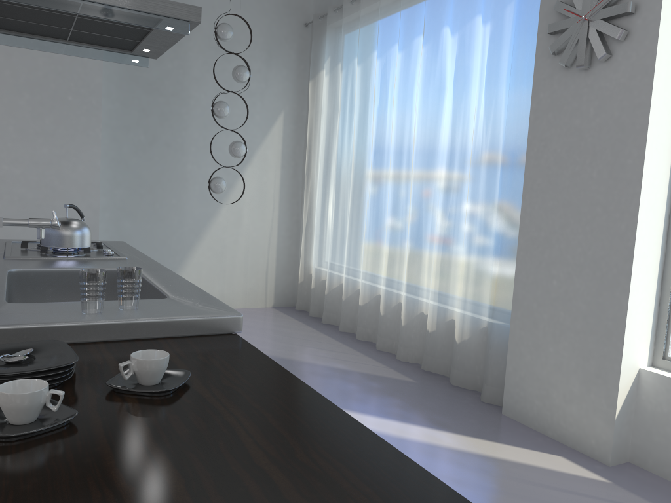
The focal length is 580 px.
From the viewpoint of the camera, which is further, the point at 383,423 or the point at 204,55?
the point at 204,55

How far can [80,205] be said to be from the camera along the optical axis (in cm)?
459

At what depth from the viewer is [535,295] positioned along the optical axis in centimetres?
337

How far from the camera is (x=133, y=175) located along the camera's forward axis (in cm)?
558

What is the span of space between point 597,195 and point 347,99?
296 centimetres

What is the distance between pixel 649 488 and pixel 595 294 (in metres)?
0.94

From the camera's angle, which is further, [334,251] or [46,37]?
[334,251]

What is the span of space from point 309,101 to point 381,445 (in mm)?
5425

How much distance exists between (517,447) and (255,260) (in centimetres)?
378

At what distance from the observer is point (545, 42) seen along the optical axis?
10.9ft

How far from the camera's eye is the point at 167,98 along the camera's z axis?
18.5ft

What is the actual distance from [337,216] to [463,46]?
208cm

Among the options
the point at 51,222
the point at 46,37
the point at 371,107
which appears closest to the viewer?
the point at 51,222

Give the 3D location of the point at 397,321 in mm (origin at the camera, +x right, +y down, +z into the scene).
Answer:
(507, 577, 4762)

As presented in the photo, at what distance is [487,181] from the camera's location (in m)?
3.83

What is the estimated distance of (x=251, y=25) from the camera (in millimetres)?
5959

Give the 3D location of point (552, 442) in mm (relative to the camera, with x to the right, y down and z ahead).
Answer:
(1195, 1051, 3198)

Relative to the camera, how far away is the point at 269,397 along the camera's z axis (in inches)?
47.1

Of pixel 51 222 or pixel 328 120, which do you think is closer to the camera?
pixel 51 222

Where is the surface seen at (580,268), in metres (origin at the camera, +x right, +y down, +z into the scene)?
(1.30, 0.09, 3.10)

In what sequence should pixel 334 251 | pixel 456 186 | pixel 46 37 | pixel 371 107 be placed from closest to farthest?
1. pixel 46 37
2. pixel 456 186
3. pixel 371 107
4. pixel 334 251

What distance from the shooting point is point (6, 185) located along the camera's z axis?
4.33 meters

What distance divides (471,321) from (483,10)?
81.4 inches
